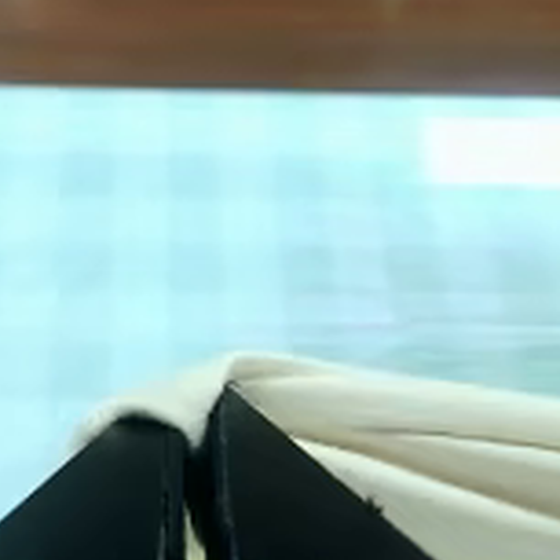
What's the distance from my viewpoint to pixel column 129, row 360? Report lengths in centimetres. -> 57.2cm
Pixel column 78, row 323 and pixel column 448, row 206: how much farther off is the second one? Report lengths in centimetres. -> 8.9cm
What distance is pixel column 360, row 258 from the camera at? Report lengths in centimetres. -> 63.6cm
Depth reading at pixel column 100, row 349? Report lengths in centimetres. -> 57.3cm
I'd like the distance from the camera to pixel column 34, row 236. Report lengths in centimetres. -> 60.3cm
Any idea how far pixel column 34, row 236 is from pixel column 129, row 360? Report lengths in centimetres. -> 11.5cm
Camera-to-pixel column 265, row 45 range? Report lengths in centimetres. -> 71.2cm
